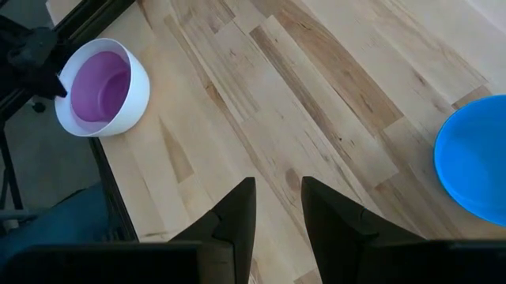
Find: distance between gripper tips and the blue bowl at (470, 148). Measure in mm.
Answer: 277 mm
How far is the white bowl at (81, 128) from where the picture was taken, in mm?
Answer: 404 mm
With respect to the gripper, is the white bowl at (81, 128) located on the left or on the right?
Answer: left
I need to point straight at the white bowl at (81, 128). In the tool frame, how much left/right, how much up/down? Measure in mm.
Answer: 292 mm to the left and 65 mm down
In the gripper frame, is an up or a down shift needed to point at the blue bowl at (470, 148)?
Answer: down
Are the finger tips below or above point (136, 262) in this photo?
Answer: above
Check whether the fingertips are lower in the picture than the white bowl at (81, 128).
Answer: yes
